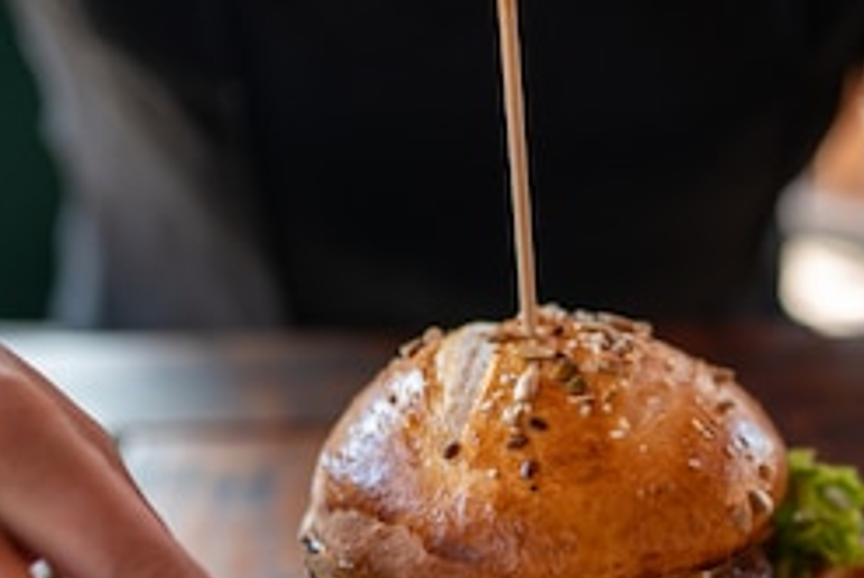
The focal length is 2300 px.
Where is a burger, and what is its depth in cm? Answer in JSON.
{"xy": [554, 527], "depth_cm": 57.7}
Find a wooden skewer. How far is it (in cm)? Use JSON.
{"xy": [515, 124], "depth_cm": 57.8}
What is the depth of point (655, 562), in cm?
58.3
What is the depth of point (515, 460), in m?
0.58
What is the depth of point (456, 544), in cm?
57.9
